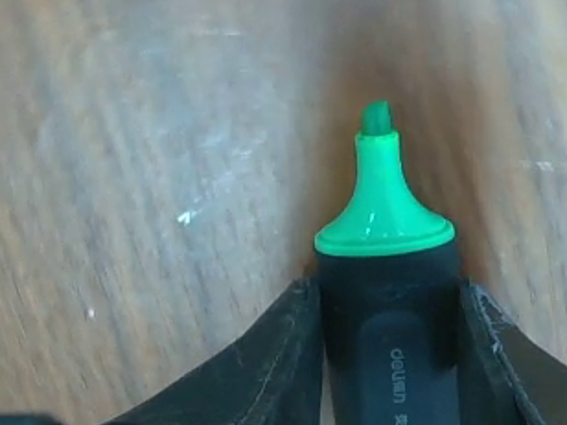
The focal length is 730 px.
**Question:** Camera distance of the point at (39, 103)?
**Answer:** 0.149 m

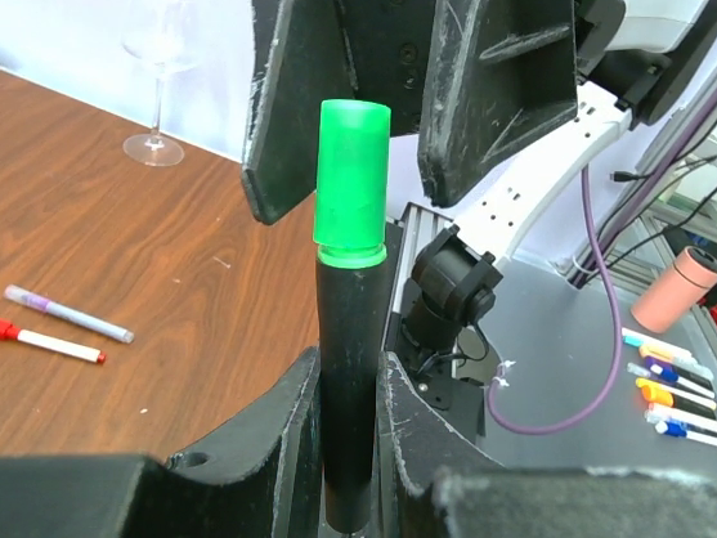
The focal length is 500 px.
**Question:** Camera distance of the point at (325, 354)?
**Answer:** 0.122 m

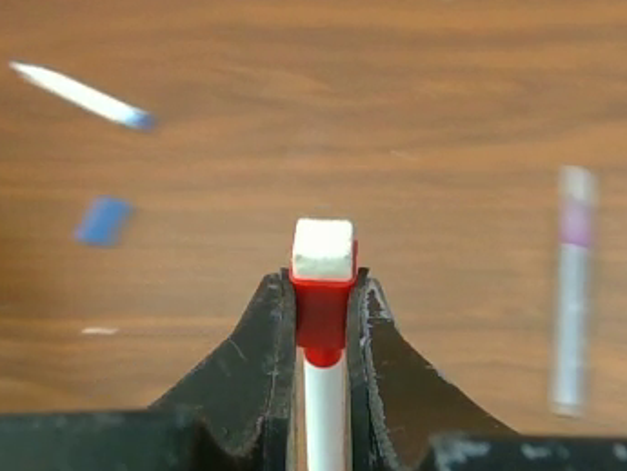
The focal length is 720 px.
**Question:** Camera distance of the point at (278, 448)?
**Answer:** 0.067 m

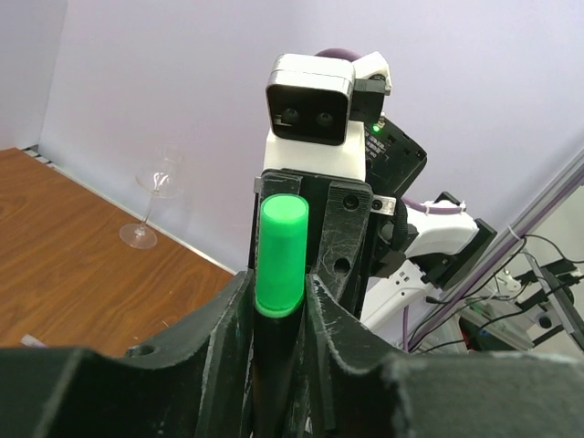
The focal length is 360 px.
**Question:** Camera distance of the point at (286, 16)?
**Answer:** 0.662 m

